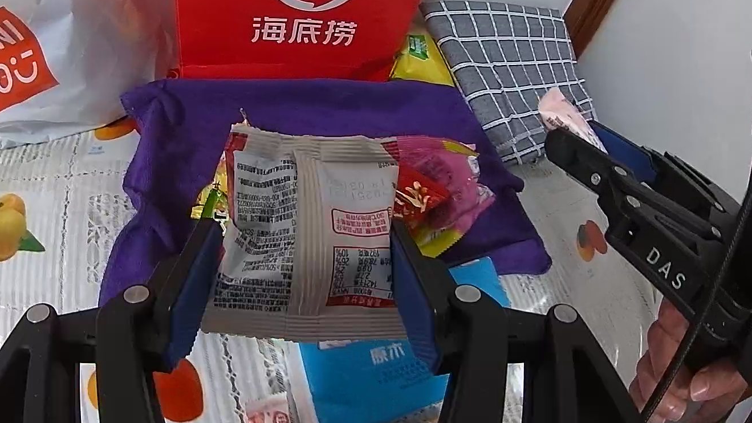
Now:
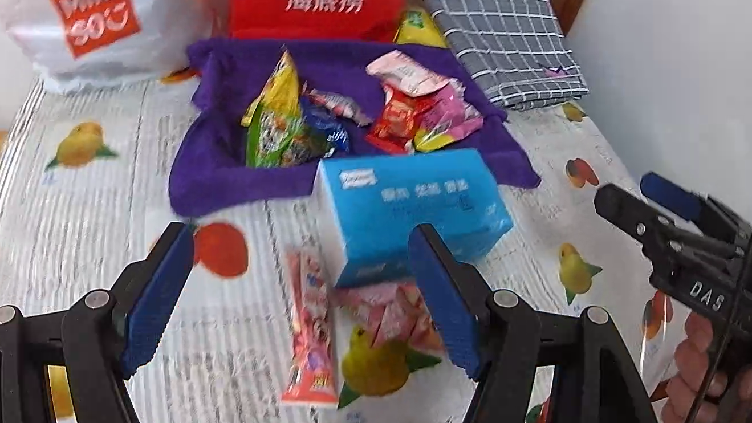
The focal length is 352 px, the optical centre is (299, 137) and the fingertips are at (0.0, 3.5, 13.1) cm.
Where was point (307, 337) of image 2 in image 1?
out of view
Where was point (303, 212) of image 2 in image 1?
[268, 342]
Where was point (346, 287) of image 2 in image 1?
out of view
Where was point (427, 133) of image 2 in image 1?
[431, 231]
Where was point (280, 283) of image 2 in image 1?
out of view
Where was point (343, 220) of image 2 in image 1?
[316, 391]
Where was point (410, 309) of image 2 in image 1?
out of view
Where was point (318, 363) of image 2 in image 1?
out of view
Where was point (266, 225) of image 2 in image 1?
[223, 357]
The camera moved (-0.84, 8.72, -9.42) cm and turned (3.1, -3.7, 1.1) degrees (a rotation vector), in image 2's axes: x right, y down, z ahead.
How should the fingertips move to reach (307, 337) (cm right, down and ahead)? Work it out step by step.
In image 1: out of view, so can't triangulate
Depth by eye: about 20.5 cm
Right of the camera: about 0.5 cm
Down from the camera: about 13.2 cm
From the fingertips = (right, down, depth) - fingertips = (0.5, 13.2, 20.5) - (0.0, 3.5, 13.1) = (0.5, 9.7, 7.4) cm
Is that point where the fingertips would close? no
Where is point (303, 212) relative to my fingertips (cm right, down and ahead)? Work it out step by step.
In image 1: (268, 342)
Lens distortion: too large to triangulate
Depth by eye: about 30.1 cm
Right of the camera = (x - centre x) * depth / focal length = (303 - 299) * 30.1 / 352 = 0.3 cm
Down from the camera = (y - centre y) * depth / focal length = (212 - 137) * 30.1 / 352 = 6.4 cm
From the fingertips = (right, down, depth) - fingertips = (0.3, 6.4, 30.1) - (0.0, 3.5, 13.1) = (0.3, 2.9, 17.0) cm
Is that point where the fingertips would close? no
